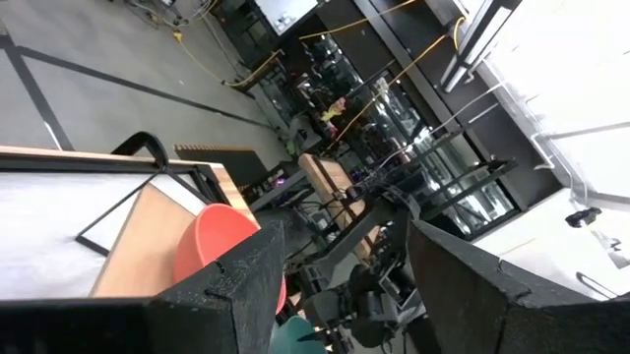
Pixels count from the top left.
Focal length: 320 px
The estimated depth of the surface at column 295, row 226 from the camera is 3.01 m.
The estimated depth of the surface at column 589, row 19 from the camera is 2.49 m.
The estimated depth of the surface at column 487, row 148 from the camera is 4.22 m.
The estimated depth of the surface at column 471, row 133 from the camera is 4.26 m.
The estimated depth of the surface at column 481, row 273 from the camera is 0.07 m.
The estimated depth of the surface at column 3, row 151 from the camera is 0.44 m.
